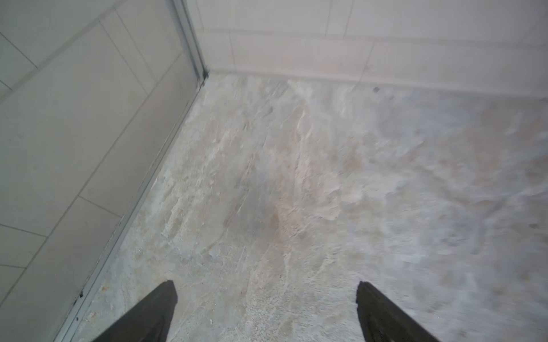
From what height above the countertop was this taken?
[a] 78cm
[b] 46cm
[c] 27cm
[c] 27cm
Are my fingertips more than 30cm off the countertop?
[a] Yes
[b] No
[b] No
